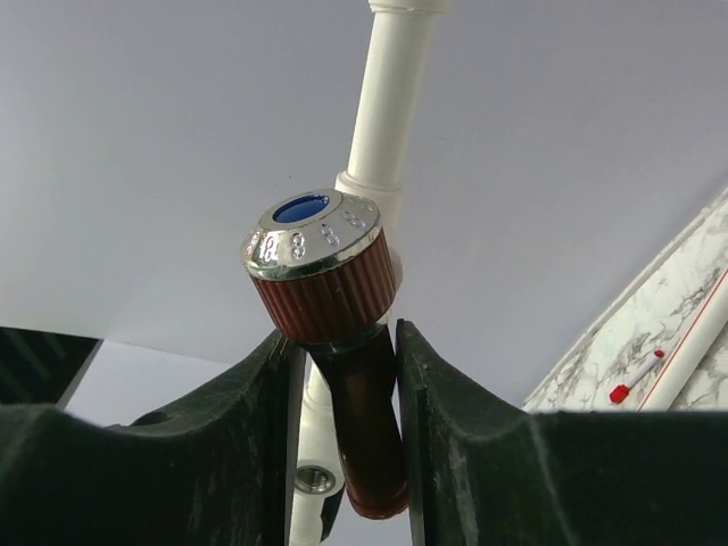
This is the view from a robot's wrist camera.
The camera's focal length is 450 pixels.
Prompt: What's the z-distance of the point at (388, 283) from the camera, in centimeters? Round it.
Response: 12 cm

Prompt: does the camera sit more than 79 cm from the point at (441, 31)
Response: No

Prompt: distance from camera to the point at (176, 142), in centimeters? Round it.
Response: 54 cm

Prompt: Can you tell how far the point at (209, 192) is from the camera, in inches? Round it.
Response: 24 in

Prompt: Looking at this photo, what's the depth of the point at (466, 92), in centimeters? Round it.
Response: 47 cm

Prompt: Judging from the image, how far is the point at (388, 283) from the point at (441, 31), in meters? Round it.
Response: 0.39 m

